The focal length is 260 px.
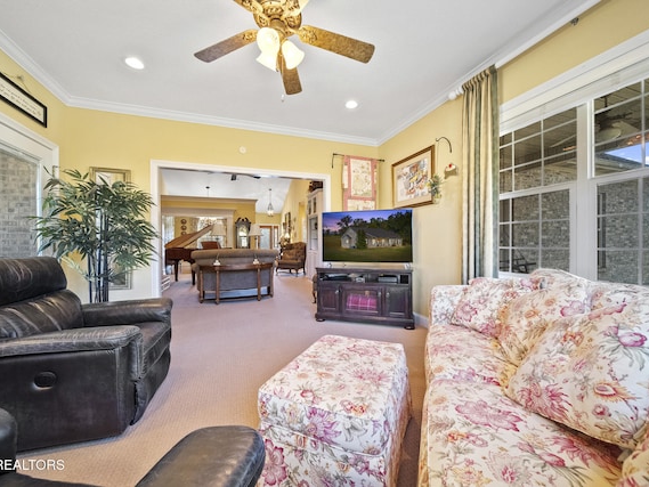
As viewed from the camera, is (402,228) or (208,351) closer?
(208,351)

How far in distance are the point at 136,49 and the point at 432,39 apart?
261 centimetres

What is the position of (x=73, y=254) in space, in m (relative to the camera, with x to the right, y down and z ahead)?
(-3.11, 0.14, 3.30)

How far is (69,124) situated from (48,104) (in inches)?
12.3

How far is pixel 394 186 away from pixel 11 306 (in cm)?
406

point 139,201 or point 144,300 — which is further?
point 139,201

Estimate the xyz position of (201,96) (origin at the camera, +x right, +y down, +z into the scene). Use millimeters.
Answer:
(-1449, -1737, 3122)

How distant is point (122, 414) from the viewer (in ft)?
4.76

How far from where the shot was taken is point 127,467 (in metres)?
1.30

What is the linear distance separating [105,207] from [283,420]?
105 inches

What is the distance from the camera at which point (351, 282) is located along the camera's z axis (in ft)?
11.6

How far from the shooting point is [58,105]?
3.09 meters

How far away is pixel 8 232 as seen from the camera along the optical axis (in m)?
2.48

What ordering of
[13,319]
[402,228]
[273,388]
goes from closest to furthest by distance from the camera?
[273,388] < [13,319] < [402,228]

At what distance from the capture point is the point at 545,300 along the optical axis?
144 cm

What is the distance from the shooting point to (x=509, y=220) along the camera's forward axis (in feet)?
8.21

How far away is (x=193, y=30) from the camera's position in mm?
2140

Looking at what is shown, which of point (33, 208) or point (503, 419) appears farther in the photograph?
point (33, 208)

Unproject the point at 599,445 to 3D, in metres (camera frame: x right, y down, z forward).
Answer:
(0.90, 0.66, 0.86)

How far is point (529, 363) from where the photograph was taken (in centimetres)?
109

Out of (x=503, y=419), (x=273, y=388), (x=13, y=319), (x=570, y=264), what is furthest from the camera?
(x=570, y=264)

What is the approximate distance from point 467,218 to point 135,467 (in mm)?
3055

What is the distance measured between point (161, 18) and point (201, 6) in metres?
0.38
